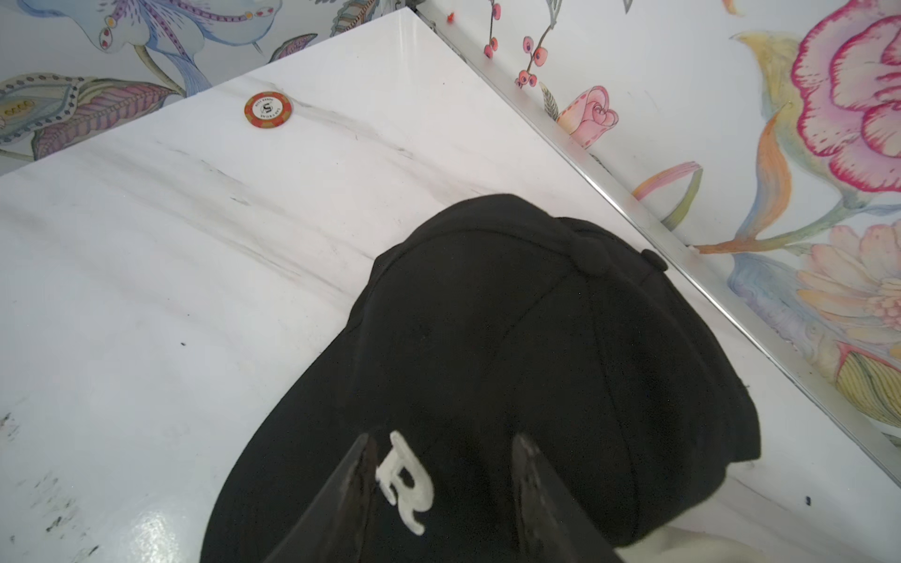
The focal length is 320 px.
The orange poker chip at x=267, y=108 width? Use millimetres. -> 41 millimetres.
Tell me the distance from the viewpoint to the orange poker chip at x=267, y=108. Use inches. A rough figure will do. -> 11 inches.
